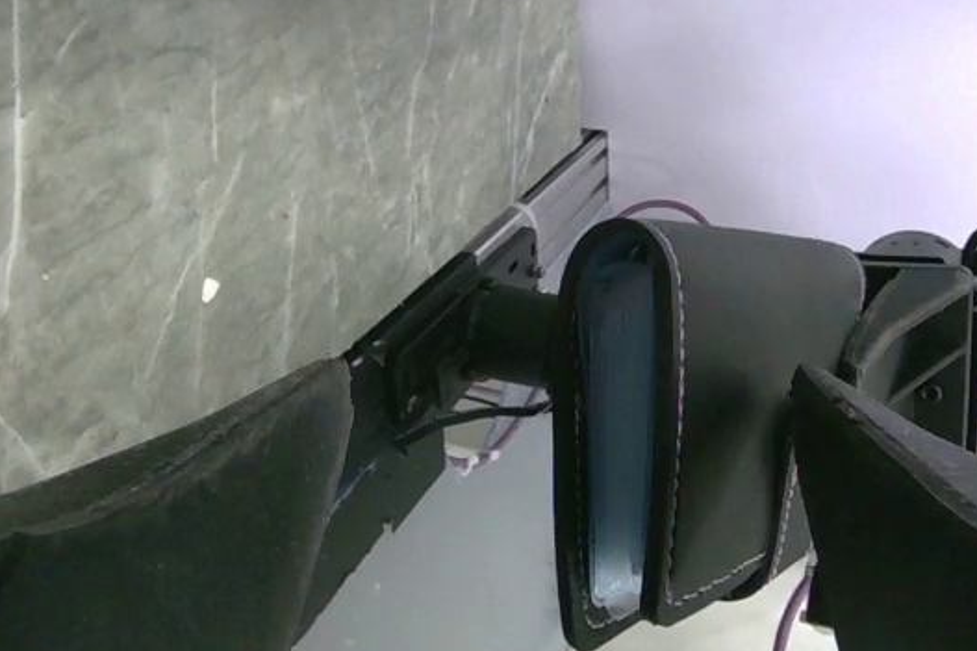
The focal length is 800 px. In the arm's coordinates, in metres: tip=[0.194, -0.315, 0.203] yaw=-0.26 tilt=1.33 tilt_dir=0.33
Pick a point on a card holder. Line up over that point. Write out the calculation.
Card holder: at (697, 306)
Where the gripper would land: (567, 378)
Offset right in the image ≈ -0.003 m
Offset up in the image ≈ 0.018 m
Image right, in the arm's axes = (cos(yaw), sin(yaw)) = (cos(-0.26), sin(-0.26)) = (0.966, -0.257)
Image up, in the arm's axes = (-sin(yaw), cos(yaw)) = (0.257, 0.966)
Move = offset right × image right + offset up × image up = -0.003 × (0.966, -0.257) + 0.018 × (0.257, 0.966) = (0.002, 0.018) m
Target = tip + move = (0.194, -0.315) + (0.002, 0.018) = (0.196, -0.297) m
Distance to move = √(0.002² + 0.018²) = 0.018 m
Lined up before moving (within 0.02 m)? 0.018 < 0.02, so yes
